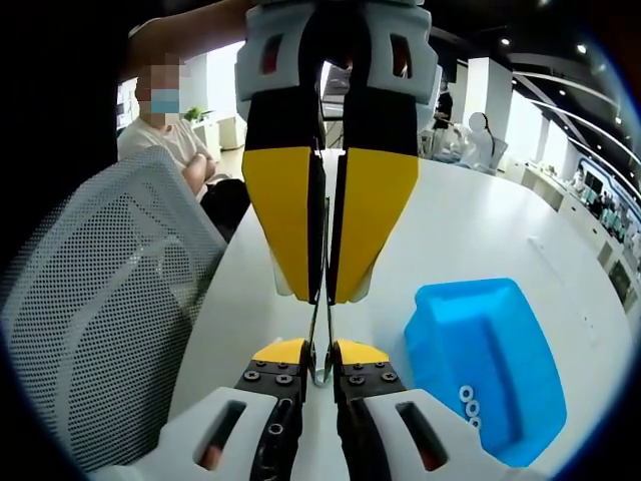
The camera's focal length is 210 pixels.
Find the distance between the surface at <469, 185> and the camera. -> Around 48.6 centimeters
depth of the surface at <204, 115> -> Around 302.5 centimeters
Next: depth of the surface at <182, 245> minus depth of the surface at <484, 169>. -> Around -129.0 centimeters
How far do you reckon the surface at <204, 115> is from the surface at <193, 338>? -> Around 440.2 centimeters
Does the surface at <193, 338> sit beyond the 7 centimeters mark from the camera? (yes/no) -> Yes
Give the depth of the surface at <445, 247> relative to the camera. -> Around 26.3 centimeters
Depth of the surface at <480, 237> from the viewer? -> Around 28.5 centimeters
